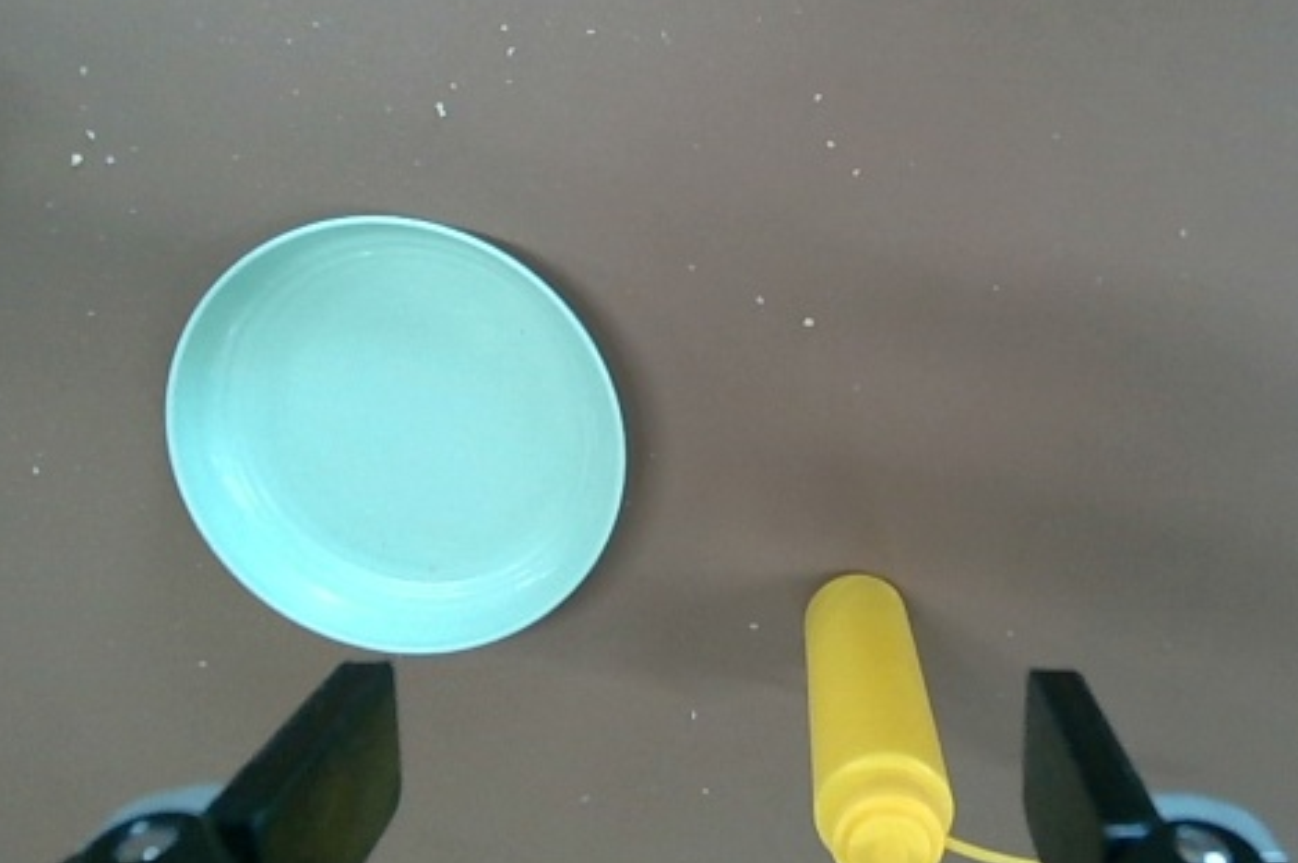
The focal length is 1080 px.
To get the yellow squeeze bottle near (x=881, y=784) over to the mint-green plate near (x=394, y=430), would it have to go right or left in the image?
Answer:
left
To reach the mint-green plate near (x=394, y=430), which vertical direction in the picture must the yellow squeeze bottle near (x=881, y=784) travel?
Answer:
up
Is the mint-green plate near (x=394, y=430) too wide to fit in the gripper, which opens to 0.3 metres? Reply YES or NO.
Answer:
NO
